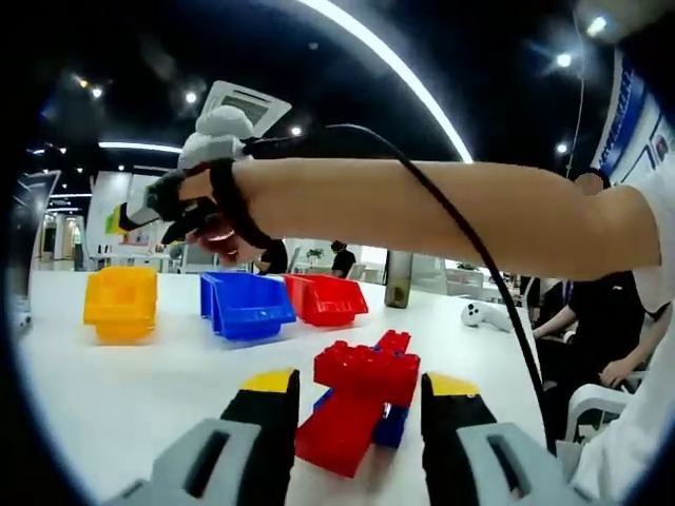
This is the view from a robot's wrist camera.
Find the distance between the surface at column 281, row 339 and the camera. Give it in centimeters. Format: JSON -> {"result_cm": 29.8}
camera to the surface at column 248, row 377 distance pls
Give it in centimeters. Format: JSON -> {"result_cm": 18.4}
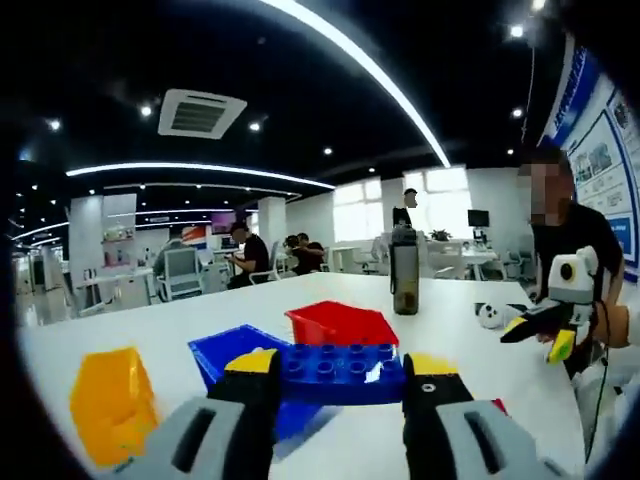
Find the distance between the surface at column 448, row 151 and the camera. Give it in centimeters. Format: JSON -> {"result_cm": 355.1}
camera to the surface at column 236, row 154 distance pls
Give it in centimeters. Format: JSON -> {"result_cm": 329.2}
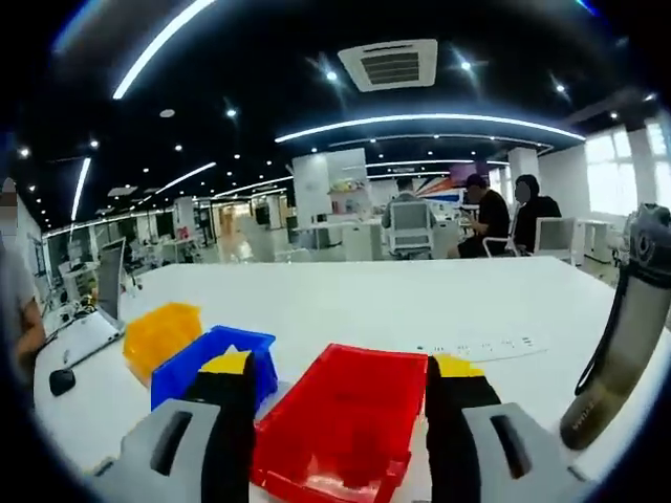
Find the distance between the surface at column 295, row 105 and the camera. Give it in centimeters. Format: JSON -> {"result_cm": 266.5}
camera to the surface at column 219, row 293 distance pls
Give it in centimeters. Format: JSON -> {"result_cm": 66.1}
